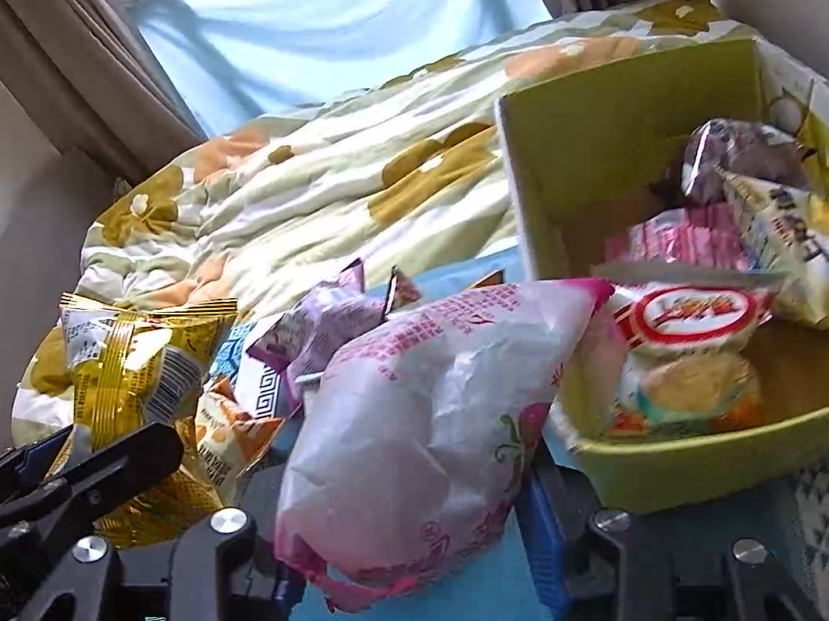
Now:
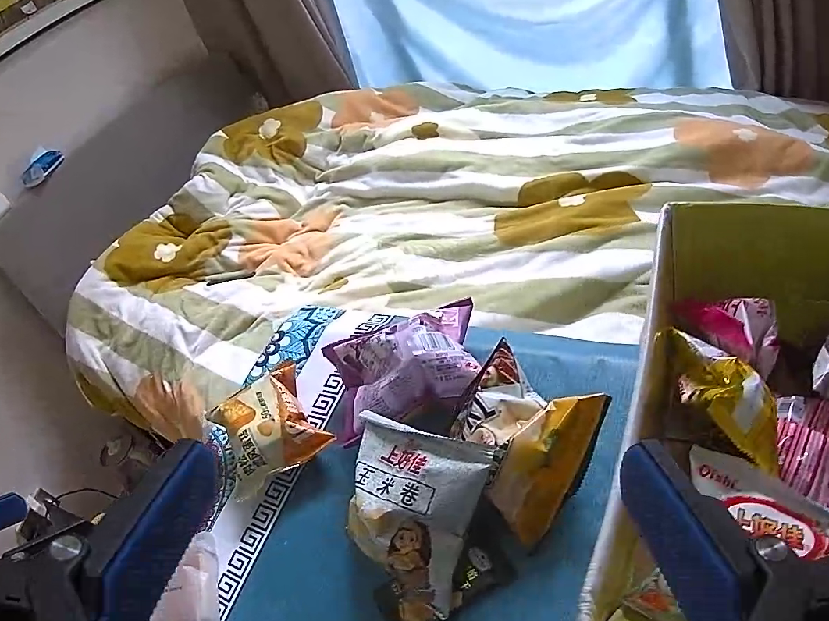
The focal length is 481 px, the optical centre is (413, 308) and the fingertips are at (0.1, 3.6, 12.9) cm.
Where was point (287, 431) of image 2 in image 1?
[239, 430]
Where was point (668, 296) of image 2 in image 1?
[526, 172]
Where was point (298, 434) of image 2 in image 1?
[250, 429]
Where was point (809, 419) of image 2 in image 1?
[688, 221]
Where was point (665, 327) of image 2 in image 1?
[533, 199]
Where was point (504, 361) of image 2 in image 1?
[402, 284]
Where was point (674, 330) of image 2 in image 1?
[543, 202]
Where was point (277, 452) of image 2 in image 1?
[237, 454]
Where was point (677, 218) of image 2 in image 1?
[509, 106]
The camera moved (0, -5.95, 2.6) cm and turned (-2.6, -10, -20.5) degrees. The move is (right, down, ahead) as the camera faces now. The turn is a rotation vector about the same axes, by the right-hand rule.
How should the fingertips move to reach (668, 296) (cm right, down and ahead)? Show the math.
Match in image 1: (526, 172)
Lens distortion: large, but it has little effect on this depth
Corrected for the turn = (526, 172) rotated by (2.6, 10, 20.5) degrees = (669, 206)
Shift in y = 206 - 296 = -90 px
Pixels from centre = 206 - 308 = -102 px
Depth = (focal length * move down - pixels from centre * move ahead) / shift = (481 * (-5.95) - (-102) * 2.6) / (-90) = (-2861.95 - (-265.2)) / (-90) = -2596.75 / (-90) = 28.9 cm
Right of the camera ~ 17.1 cm
Down from the camera ~ -0.8 cm
From the fingertips = (right, down, depth) - fingertips = (17.1, -0.8, 28.9) - (0.1, 3.6, 12.9) = (17.0, -4.4, 16.0) cm
Would closing now pinch that exact spot? no
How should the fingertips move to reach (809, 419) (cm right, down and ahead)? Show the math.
Match in image 1: (688, 221)
Lens distortion: too large to triangulate
Depth ~ 20.9 cm
Right of the camera ~ 23.7 cm
Down from the camera ~ 6.7 cm
From the fingertips = (right, down, depth) - fingertips = (23.7, 6.7, 20.9) - (0.1, 3.6, 12.9) = (23.6, 3.1, 8.0) cm
Would closing now pinch that exact spot? no
